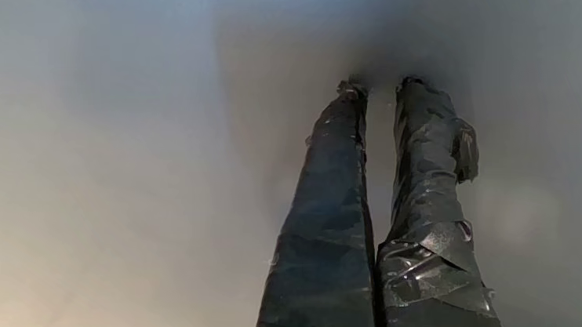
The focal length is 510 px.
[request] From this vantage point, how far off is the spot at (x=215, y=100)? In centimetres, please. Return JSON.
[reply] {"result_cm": 20}
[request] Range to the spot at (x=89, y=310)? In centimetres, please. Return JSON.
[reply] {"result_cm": 28}
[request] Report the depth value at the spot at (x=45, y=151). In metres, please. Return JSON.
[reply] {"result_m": 0.22}
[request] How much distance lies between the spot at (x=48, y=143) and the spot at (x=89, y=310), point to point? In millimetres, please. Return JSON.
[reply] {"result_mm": 107}
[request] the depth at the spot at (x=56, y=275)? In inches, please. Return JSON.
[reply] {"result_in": 10}
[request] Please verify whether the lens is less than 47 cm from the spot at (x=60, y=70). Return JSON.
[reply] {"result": true}
